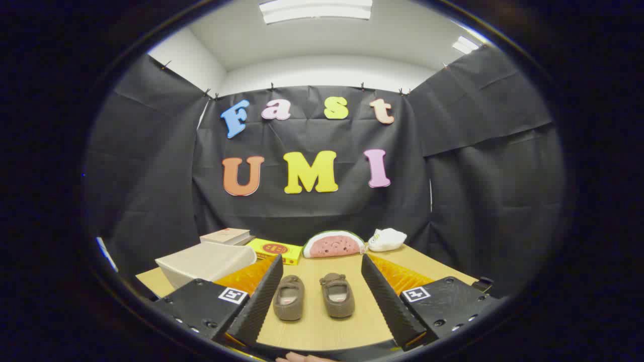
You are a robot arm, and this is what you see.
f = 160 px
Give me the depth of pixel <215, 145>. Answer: Roughly 108.8 centimetres
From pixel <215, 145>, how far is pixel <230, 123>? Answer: Roughly 26.1 centimetres
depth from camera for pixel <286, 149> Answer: Roughly 112.0 centimetres
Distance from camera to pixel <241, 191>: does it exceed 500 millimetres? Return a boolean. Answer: True
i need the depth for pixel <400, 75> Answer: Roughly 123.0 centimetres
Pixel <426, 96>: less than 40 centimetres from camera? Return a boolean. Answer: False
